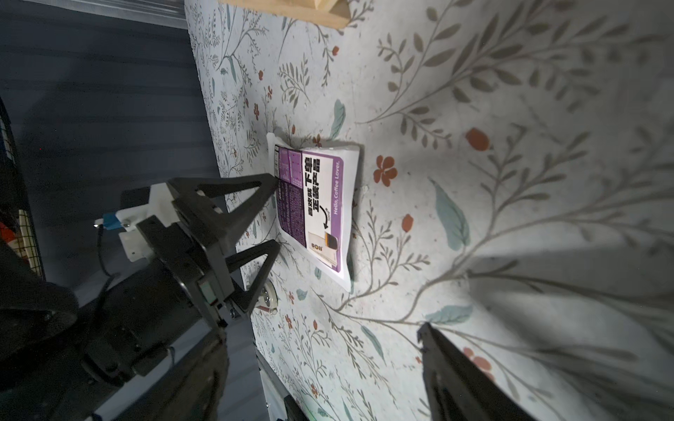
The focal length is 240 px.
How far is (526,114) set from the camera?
0.077 metres

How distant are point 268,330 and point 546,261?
16.04 inches

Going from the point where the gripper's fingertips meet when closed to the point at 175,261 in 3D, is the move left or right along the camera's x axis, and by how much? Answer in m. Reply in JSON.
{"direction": "left", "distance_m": 0.100}

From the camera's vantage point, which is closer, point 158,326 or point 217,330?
point 217,330

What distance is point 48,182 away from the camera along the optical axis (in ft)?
1.330

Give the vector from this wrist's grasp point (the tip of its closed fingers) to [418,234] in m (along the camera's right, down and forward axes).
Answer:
(0.046, -0.037, 0.024)

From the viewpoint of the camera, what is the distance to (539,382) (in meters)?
0.087

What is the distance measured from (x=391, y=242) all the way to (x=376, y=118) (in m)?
0.066

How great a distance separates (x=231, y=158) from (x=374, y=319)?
35.2cm

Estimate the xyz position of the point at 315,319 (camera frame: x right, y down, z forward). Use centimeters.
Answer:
(-1.1, 10.5, 23.7)

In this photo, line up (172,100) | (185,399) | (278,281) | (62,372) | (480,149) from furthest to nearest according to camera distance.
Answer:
(172,100), (278,281), (62,372), (480,149), (185,399)

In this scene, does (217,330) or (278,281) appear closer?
(217,330)

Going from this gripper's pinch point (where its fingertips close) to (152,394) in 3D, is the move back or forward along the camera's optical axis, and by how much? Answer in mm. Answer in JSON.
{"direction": "back", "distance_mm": 32}

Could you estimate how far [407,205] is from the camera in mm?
122

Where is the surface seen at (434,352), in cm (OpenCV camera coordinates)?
(3.8, 4.8, 8.3)

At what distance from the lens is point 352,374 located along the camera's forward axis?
7.71 inches

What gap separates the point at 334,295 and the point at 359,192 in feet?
0.308

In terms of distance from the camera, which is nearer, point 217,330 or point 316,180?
point 217,330

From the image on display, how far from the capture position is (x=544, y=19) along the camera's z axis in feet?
0.229

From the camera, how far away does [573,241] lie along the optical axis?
0.238ft

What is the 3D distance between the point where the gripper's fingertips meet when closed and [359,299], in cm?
8.0

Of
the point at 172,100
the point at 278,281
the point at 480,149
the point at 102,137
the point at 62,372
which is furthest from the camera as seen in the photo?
the point at 172,100

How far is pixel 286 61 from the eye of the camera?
0.202 metres

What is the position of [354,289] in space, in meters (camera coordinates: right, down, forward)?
(0.020, 0.057, 0.174)

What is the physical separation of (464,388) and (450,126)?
85 millimetres

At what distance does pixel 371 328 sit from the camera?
6.48 inches

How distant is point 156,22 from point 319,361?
0.712 meters
